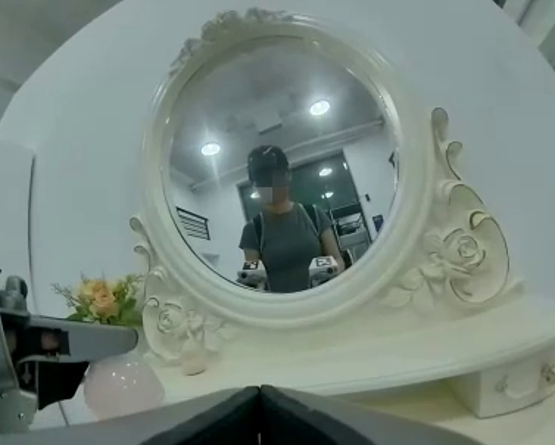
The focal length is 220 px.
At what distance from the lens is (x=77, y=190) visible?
1.808 feet

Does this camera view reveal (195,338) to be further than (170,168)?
No

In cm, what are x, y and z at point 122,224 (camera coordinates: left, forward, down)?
(36.2, 45.9, -1.1)

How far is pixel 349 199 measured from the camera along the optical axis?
0.367m

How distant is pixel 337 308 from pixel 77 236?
71.7cm

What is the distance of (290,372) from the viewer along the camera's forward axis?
24.7cm

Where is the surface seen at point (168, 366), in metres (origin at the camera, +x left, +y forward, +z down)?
(0.212, 0.336, 0.270)

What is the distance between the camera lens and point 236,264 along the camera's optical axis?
377 millimetres

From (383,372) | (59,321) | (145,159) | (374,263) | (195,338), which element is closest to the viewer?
(59,321)

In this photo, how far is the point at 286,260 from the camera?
1.182ft

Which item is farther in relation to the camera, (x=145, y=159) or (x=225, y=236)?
(x=145, y=159)

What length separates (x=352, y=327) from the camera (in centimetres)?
29.2

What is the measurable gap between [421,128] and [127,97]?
72.0 cm

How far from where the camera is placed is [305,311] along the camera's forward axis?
11.95 inches

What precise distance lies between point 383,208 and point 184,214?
36.2cm

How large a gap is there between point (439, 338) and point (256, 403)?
27.0 centimetres

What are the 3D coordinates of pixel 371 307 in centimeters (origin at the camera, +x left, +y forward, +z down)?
(-13.8, 29.0, 11.5)

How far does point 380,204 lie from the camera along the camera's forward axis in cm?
35.2

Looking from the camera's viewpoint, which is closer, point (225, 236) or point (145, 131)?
point (225, 236)

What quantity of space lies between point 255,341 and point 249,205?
0.779 feet

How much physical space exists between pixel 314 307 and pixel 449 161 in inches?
12.06

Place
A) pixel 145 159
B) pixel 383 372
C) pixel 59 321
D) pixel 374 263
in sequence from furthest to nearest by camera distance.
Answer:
pixel 145 159, pixel 374 263, pixel 383 372, pixel 59 321

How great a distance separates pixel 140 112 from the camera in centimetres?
51.6
